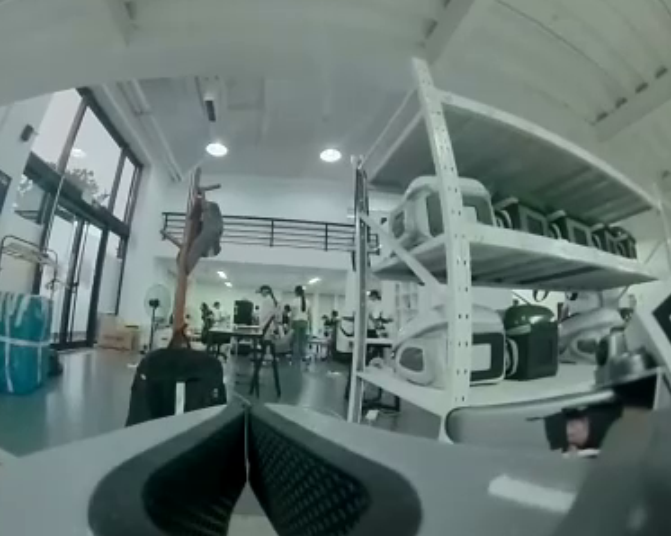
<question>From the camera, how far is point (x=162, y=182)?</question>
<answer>5.73 m from the camera.</answer>
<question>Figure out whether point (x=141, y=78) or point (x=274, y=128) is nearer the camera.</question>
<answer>The closer one is point (x=141, y=78).</answer>
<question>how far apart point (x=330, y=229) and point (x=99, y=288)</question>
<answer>Best guess: 5.40 m.</answer>
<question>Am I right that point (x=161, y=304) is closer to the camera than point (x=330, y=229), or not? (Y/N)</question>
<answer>Y</answer>
